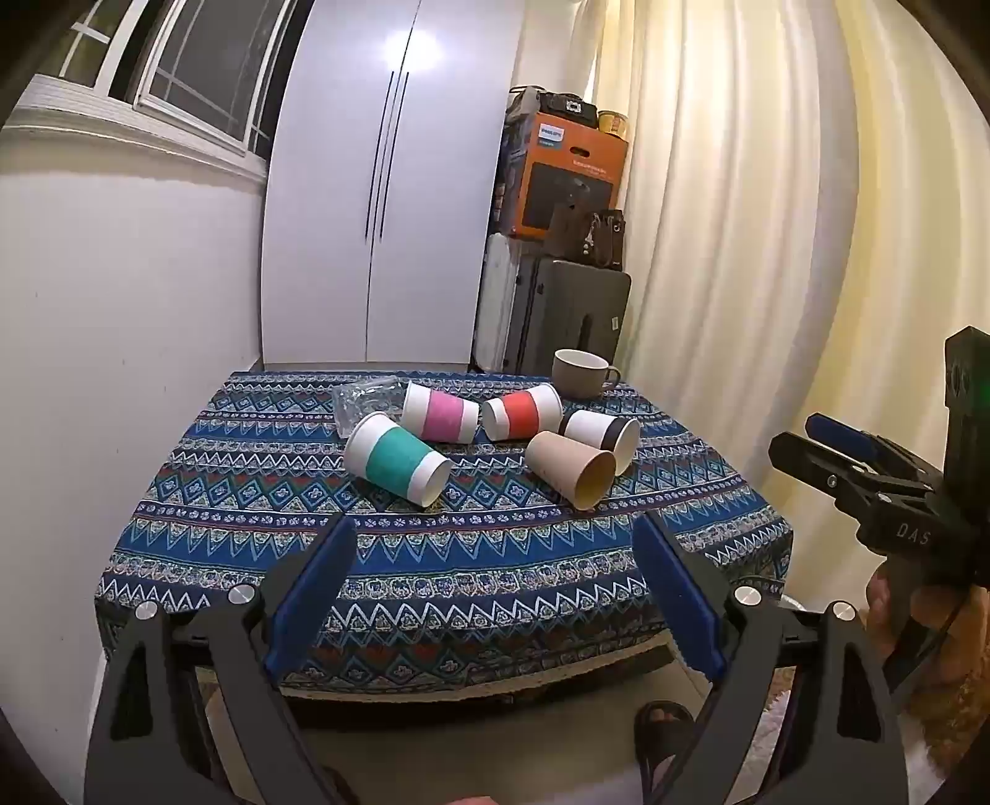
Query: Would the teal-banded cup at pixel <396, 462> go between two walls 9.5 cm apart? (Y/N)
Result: Y
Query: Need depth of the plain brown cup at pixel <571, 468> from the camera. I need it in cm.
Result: Around 38.0 cm.
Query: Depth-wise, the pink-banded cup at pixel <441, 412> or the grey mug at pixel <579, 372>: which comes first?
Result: The pink-banded cup is closer to the camera.
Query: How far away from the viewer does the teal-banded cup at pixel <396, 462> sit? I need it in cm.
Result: Its depth is about 35.0 cm.
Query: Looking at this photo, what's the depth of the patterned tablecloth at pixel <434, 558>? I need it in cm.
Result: About 31.4 cm.
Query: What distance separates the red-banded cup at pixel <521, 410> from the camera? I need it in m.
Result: Estimated at 0.487 m.
